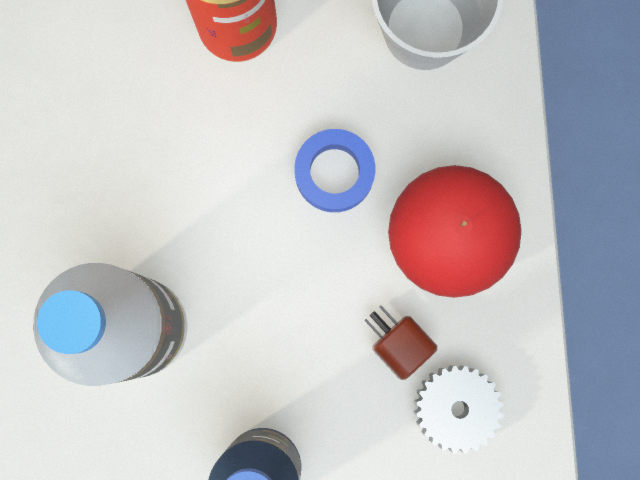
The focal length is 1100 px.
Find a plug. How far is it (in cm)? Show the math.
Location: (402, 344)
Edges: (378, 356), (414, 322)
Apparent size = √((414 − 378)² + (356 − 322)²) = 50 px
Actual size ≈ 3.1 cm
Distance = focal length × actual size / apparent size = 1100 × 3.1 / 50 = 68.2 cm
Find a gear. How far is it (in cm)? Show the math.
Location: (473, 414)
Edges: (430, 380), (487, 437)
Apparent size = √((487 − 430)² + (437 − 380)²) = 81 px
Actual size ≈ 5.0 cm
Distance = focal length × actual size / apparent size = 1100 × 5.0 / 81 = 67.9 cm
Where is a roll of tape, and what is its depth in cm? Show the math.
Location: (347, 146)
Edges: (335, 129), (335, 212)
Apparent size = 212 − 129 = 83 px
Actual size ≈ 5.4 cm
Distance = focal length × actual size / apparent size = 1100 × 5.4 / 83 = 71.6 cm
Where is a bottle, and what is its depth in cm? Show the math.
Location: (108, 325)
Edges: (110, 264), (110, 383)
Apparent size = 383 − 264 = 119 px
Actual size ≈ 6.2 cm
Distance = focal length × actual size / apparent size = 1100 × 6.2 / 119 = 57.3 cm
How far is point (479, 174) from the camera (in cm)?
66.6
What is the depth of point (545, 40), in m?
1.45
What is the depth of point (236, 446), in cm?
60.3
